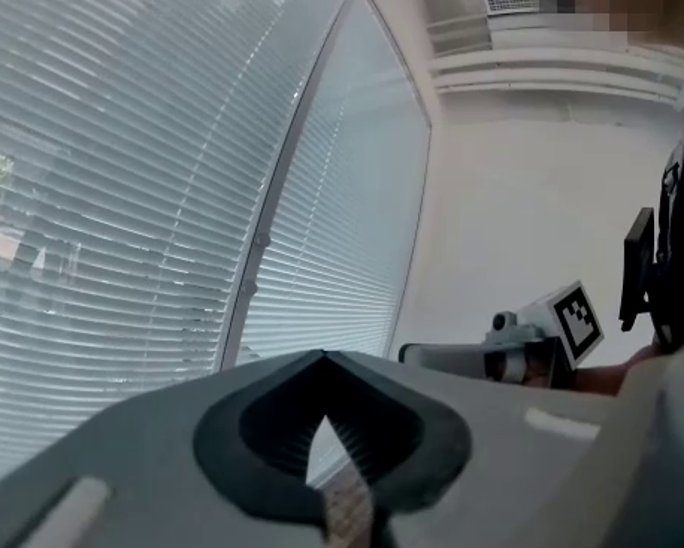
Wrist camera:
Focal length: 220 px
What's the camera depth reading for the point at (x=176, y=271)?
(1) 35.8 cm (2) 11.7 cm (3) 20.4 cm
Answer:
(1) 35.8 cm
What's the camera depth reading for the point at (x=157, y=172)?
(1) 103.2 cm (2) 196.6 cm (3) 28.4 cm (4) 54.2 cm
Answer:
(3) 28.4 cm
What's the camera depth reading for the point at (x=162, y=187)?
(1) 18.0 cm (2) 29.8 cm
Answer:
(2) 29.8 cm
What's the camera depth reading for the point at (x=471, y=260)?
(1) 50.1 cm (2) 29.3 cm (3) 146.6 cm (4) 85.7 cm
Answer:
(3) 146.6 cm
What's the camera depth reading for the point at (x=317, y=344)?
(1) 77.8 cm (2) 10.8 cm (3) 20.9 cm (4) 40.3 cm
Answer:
(1) 77.8 cm
What's the camera depth reading for the point at (x=515, y=229)?
(1) 63.1 cm (2) 29.1 cm (3) 13.4 cm (4) 137.0 cm
Answer:
(4) 137.0 cm
